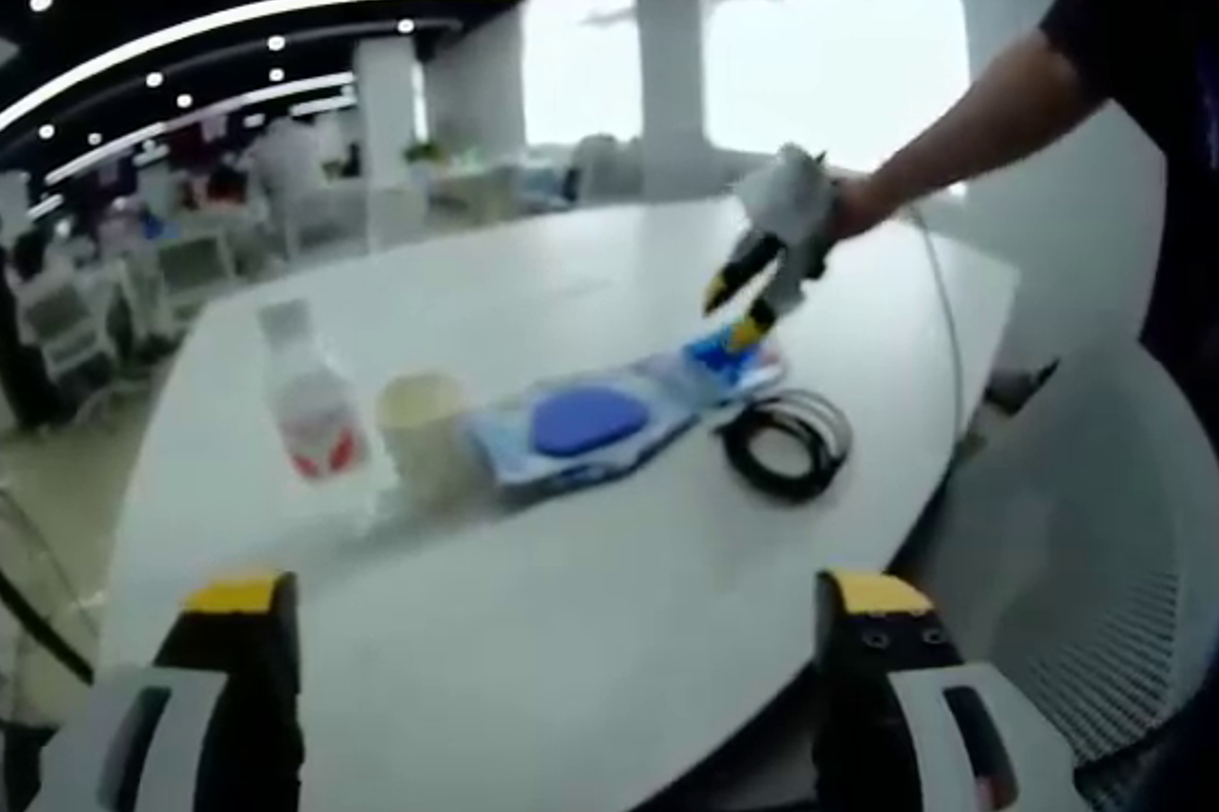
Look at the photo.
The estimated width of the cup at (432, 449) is 6 cm.
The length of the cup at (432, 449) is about 10 cm.
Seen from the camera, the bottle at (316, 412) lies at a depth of 26 cm.
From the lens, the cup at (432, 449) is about 31 cm away.
